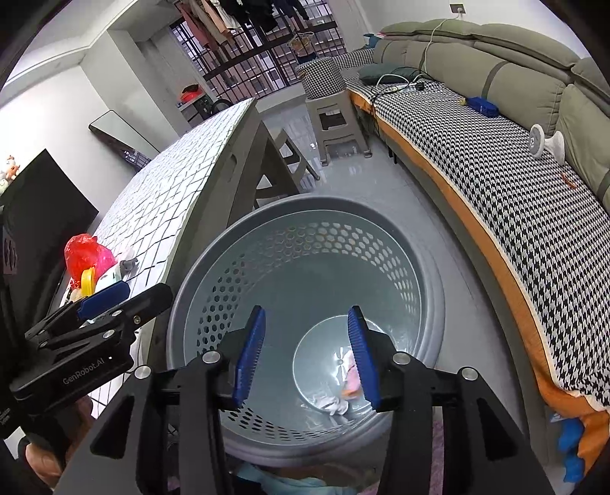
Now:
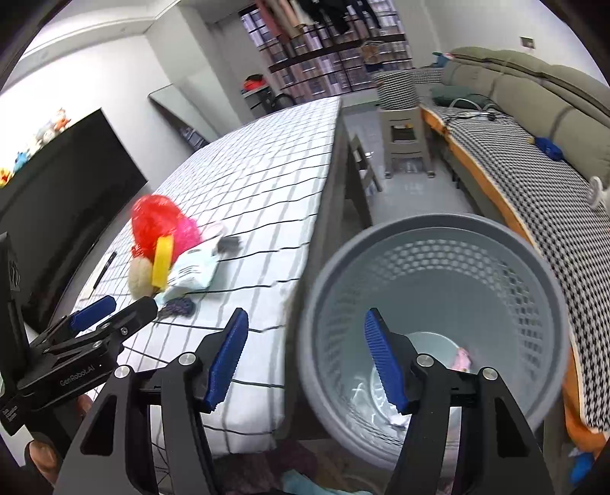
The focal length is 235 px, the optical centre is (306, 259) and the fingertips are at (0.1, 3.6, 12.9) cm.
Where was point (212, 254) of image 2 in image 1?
[114, 277]
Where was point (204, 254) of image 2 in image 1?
[109, 279]
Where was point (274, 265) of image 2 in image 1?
[151, 279]
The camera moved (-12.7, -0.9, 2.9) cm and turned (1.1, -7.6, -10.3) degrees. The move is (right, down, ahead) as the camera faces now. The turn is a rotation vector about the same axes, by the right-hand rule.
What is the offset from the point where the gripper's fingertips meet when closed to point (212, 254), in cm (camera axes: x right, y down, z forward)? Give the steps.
In image 1: (114, 277)
Lens distortion: too large to triangulate
Estimated depth ≈ 24.3 cm
Right of the camera ≈ -10.3 cm
Down from the camera ≈ -0.6 cm
Offset = (right, down, depth) − fingertips = (-10.3, -0.6, 24.3) − (0.1, 3.6, 12.9) = (-10.4, -4.2, 11.4) cm
Would closing now pinch that exact spot? no
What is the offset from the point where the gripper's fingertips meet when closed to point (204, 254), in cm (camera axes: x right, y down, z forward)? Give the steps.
In image 1: (109, 279)
Lens distortion: too large to triangulate
Estimated depth ≈ 24.3 cm
Right of the camera ≈ -11.3 cm
Down from the camera ≈ -0.6 cm
Offset = (right, down, depth) − fingertips = (-11.3, -0.6, 24.3) − (0.1, 3.6, 12.9) = (-11.4, -4.2, 11.4) cm
Would closing now pinch that exact spot? no
